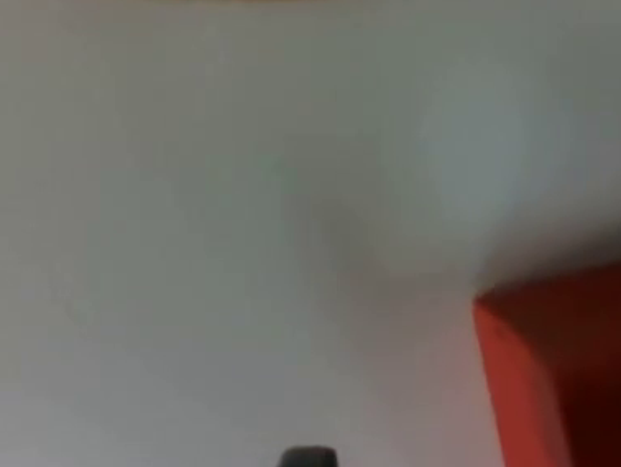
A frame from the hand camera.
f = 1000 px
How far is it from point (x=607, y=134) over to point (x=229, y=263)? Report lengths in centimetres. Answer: Around 6.7 cm, point to point.
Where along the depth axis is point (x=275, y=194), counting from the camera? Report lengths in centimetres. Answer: Depth: 16.6 cm.
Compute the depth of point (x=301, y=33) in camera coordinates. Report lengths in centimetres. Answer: The depth is 16.3 cm.
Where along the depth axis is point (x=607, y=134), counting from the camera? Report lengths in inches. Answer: Depth: 6.6 in.
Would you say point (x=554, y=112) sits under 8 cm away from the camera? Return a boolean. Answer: False
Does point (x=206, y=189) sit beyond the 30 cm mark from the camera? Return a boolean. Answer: False
